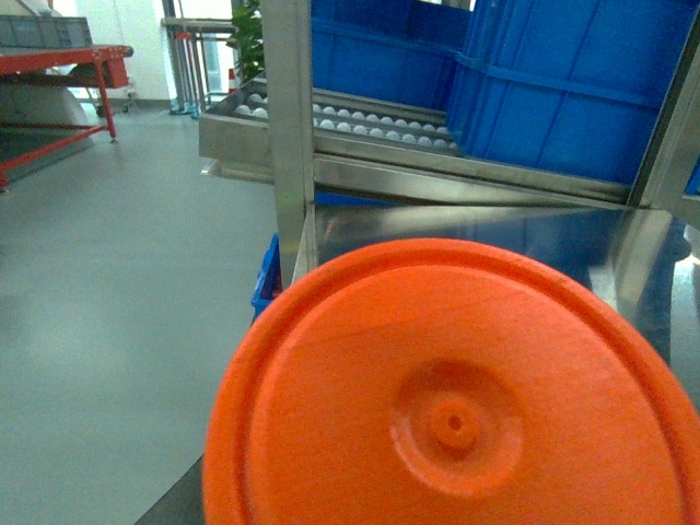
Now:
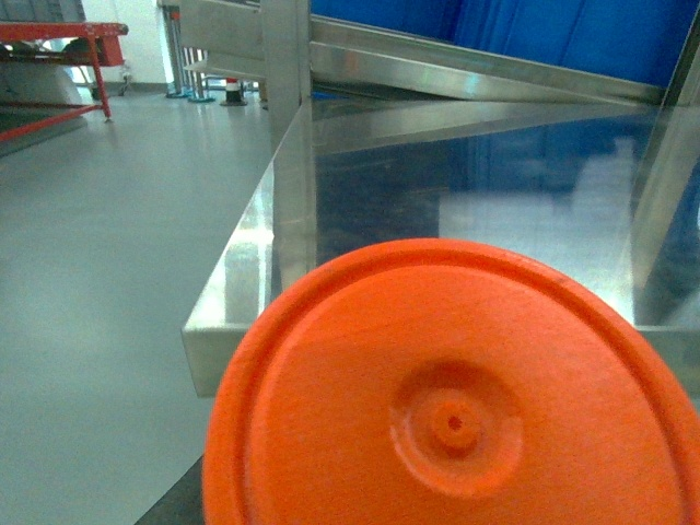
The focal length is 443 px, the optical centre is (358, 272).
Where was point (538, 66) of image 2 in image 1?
[517, 169]
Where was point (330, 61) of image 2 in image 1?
[332, 173]
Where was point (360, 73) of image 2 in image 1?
[358, 181]
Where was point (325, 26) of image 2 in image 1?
[326, 140]
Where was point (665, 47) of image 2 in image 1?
[630, 150]
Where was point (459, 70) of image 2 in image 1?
[446, 177]
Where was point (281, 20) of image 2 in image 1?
[288, 142]
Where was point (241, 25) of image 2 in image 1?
[252, 140]
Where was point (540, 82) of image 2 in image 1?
[519, 183]
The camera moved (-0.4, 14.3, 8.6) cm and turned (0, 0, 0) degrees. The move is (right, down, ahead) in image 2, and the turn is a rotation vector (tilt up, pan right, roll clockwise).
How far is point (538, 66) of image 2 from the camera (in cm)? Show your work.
In image 1: (517, 169)
Lens distortion: small
Corrected for the turn = (517, 169) rotated by (0, 0, 0) degrees = (517, 169)
Parallax in y = 169 − 66 = 103 px
Pixels from centre = 169 − 272 = -103 px
Depth = (focal length × move down − pixels from centre × move ahead) ÷ parallax = (443 × 14.3 − (-103) × 8.6) ÷ 103 = (6334.9 − (-885.8)) ÷ 103 = 7220.7 ÷ 103 = 70.1 cm
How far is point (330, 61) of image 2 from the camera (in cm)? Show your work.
In image 1: (332, 173)
Lens distortion: small
Corrected for the turn = (332, 173) rotated by (0, 0, 0) degrees = (332, 173)
Parallax in y = 173 − 61 = 112 px
Pixels from centre = 173 − 272 = -99 px
Depth = (focal length × move down − pixels from centre × move ahead) ÷ parallax = (443 × 14.3 − (-99) × 8.6) ÷ 112 = (6334.9 − (-851.4)) ÷ 112 = 7186.3 ÷ 112 = 64.2 cm
